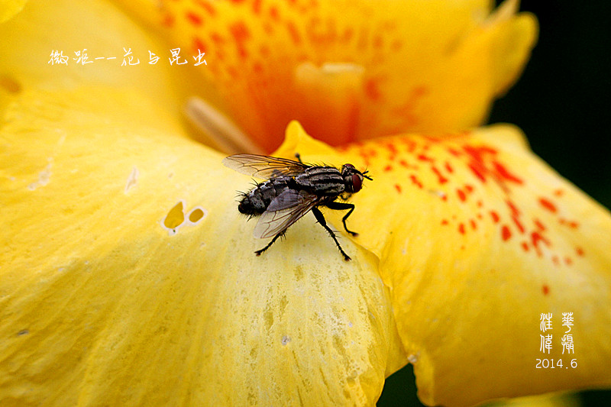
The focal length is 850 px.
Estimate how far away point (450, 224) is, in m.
0.077
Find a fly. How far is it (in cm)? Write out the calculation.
Location: (293, 192)
Endpoints: (241, 194), (357, 191)
Size in the image = √((357 − 241)² + (194 − 191)²) = 116 px
Real size ≈ 1.0 cm
Distance from the camera = focal length × real size ÷ size in the image = 850 × 1.0 ÷ 116 = 7.3 cm
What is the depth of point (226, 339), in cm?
6.8
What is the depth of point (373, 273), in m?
0.071
